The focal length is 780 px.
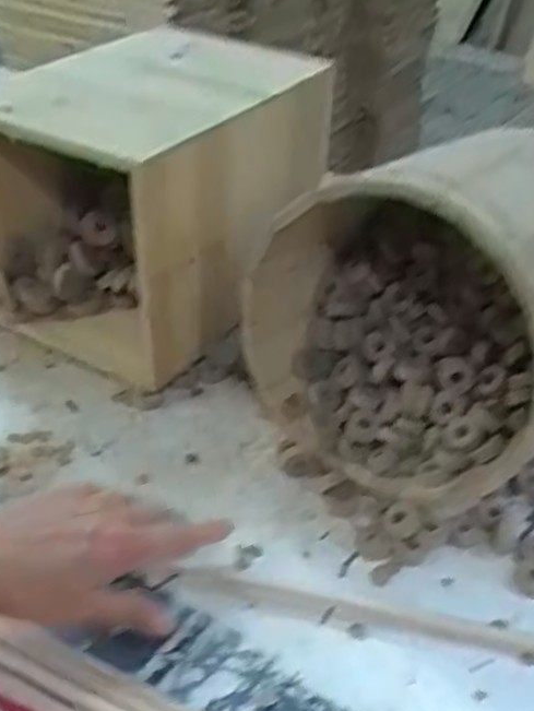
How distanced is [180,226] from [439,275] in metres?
0.20

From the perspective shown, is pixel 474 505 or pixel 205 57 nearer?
pixel 474 505

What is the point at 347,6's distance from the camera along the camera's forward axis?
159.0 centimetres

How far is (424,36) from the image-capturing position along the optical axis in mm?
1701

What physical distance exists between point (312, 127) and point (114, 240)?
0.20m

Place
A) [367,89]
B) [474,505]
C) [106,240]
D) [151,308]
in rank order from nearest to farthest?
[474,505], [151,308], [106,240], [367,89]

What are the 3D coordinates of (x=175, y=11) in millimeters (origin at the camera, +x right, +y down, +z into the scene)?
(-133, -493, 1191)

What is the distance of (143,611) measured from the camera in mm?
448

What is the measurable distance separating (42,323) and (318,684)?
16.74 inches

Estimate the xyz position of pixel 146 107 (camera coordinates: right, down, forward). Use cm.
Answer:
(-9.5, -19.4, 64.1)

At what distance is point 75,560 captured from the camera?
1.386 feet

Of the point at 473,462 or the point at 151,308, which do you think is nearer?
the point at 473,462

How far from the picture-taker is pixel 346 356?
2.026ft

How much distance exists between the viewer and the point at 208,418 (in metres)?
0.65

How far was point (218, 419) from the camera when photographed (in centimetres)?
64.5

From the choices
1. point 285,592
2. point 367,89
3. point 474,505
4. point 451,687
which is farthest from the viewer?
point 367,89

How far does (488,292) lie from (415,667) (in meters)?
0.28

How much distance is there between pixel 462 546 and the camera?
1.756 ft

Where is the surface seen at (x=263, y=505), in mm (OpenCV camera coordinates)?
(-2, 109, 559)

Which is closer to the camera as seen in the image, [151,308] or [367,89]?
[151,308]

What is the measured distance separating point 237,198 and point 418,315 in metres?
0.20

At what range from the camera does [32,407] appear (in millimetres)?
648

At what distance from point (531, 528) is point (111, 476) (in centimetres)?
31.1
